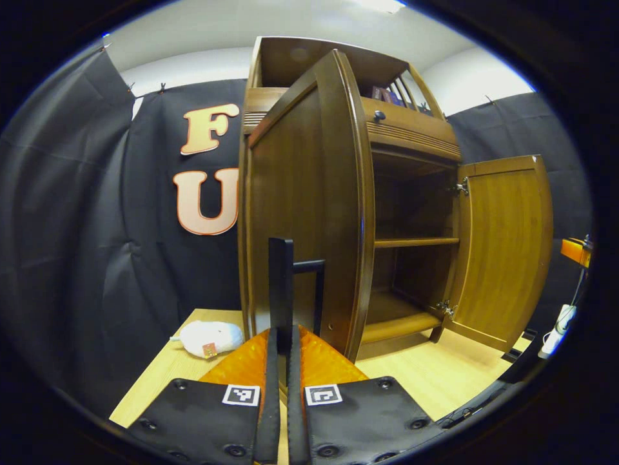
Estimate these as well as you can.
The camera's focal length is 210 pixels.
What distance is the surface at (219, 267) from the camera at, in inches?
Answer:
Estimated at 32 in.
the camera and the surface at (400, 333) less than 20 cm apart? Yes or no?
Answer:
No.
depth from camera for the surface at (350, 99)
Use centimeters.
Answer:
Looks like 11 cm.
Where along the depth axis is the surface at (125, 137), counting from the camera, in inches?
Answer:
It's roughly 22 in from the lens.
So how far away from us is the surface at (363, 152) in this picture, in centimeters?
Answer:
Around 12 cm.
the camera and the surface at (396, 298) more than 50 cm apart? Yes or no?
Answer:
Yes.
